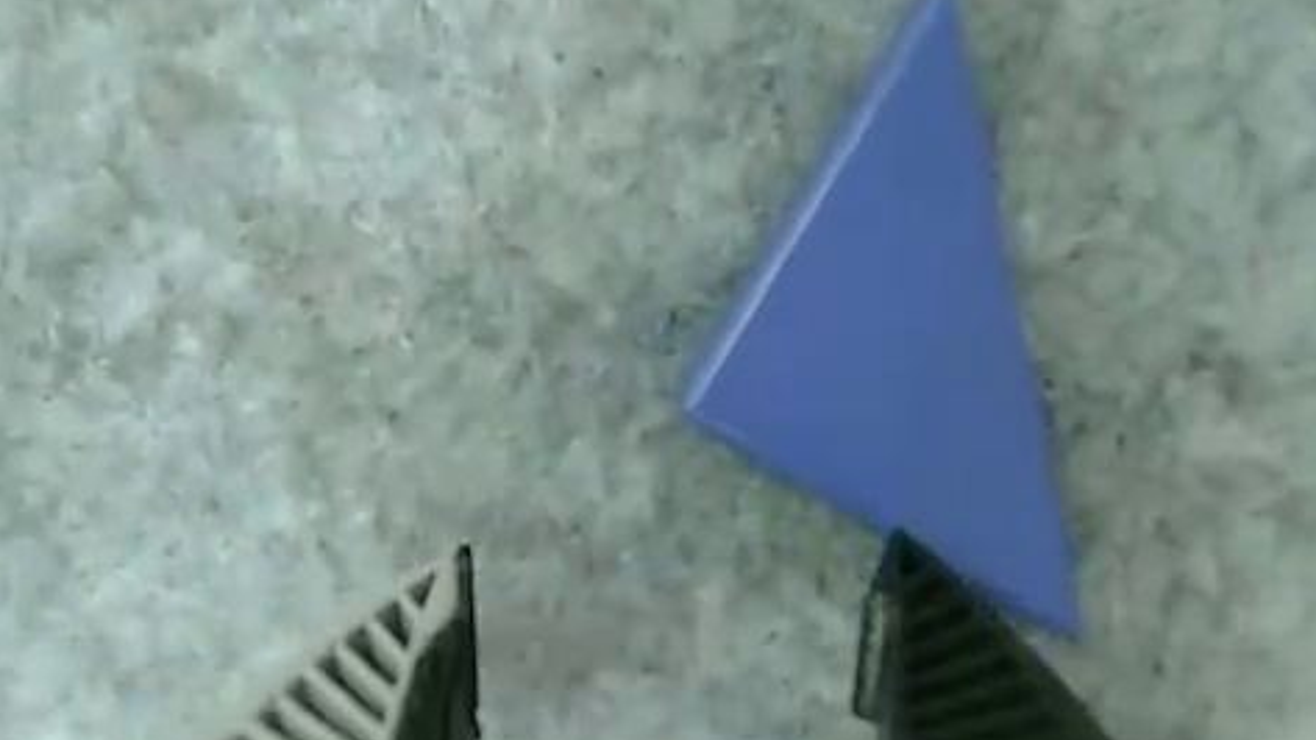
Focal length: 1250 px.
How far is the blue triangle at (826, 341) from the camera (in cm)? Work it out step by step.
Physical span ≈ 3.1 cm
Endpoints: (700, 367), (1014, 305)
Span in the image = √((1014 − 700)² + (367 − 305)²) = 320 px
Depth = focal length × physical span ÷ span in the image = 1250 × 3.1 ÷ 320 = 12.1 cm
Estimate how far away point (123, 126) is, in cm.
12.3
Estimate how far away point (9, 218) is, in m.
0.12
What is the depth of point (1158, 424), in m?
0.14
